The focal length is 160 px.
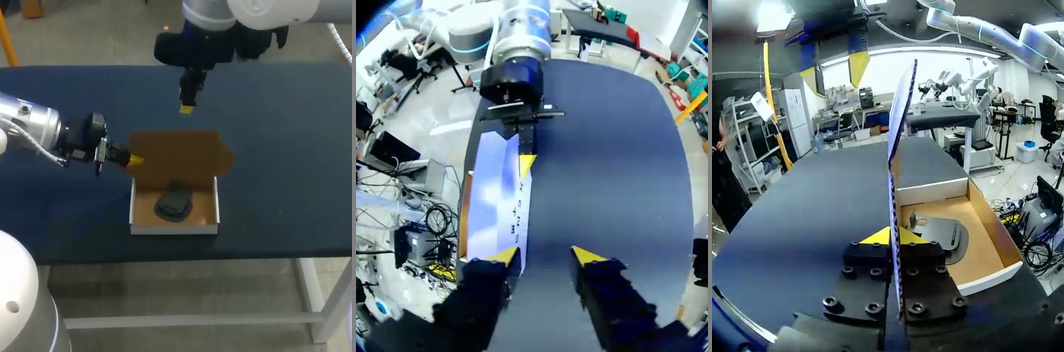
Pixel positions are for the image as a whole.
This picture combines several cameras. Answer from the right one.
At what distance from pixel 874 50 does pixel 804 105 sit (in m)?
2.635

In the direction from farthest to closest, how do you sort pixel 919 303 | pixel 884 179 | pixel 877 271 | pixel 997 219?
pixel 884 179
pixel 997 219
pixel 877 271
pixel 919 303

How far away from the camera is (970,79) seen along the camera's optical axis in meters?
1.066

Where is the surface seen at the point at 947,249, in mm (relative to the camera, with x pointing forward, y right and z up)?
(167, 73, -92)

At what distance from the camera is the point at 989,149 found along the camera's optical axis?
5.071 ft

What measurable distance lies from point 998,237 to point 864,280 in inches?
7.52

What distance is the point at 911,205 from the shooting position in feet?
0.935

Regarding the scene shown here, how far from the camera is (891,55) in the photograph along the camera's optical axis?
12.030 ft

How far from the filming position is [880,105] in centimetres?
429.2

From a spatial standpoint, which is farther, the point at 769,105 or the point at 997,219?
the point at 769,105

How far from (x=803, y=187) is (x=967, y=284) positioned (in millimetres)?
473

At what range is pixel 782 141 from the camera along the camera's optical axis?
2.944 feet

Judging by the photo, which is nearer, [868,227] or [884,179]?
[868,227]

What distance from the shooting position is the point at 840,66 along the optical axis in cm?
381.7

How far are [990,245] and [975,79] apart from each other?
4.721 feet

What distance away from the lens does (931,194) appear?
0.911 ft

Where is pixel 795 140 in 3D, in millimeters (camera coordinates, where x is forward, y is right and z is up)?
(3422, -2383, 898)
